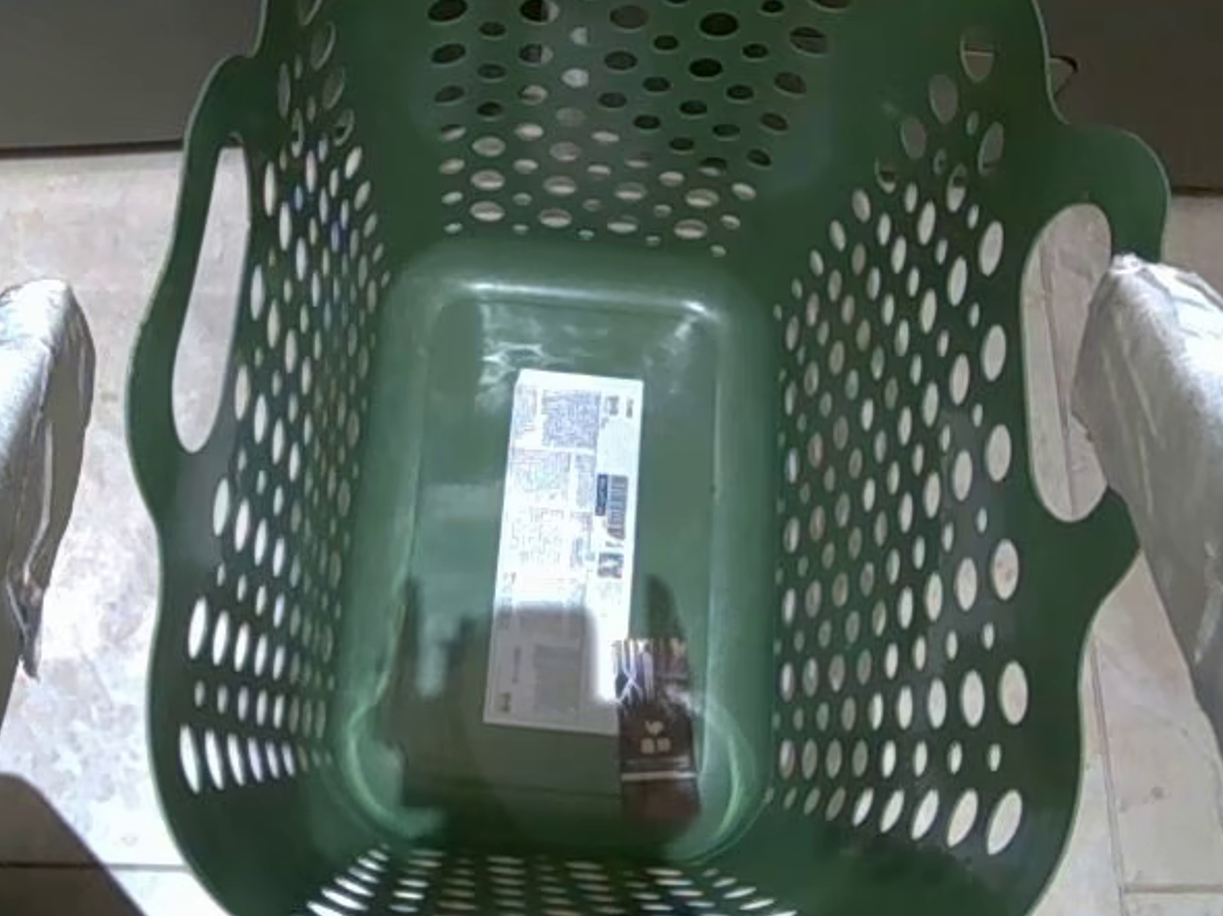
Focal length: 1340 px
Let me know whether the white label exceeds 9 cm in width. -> no
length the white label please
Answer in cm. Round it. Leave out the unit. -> 19
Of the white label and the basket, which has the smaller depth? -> basket
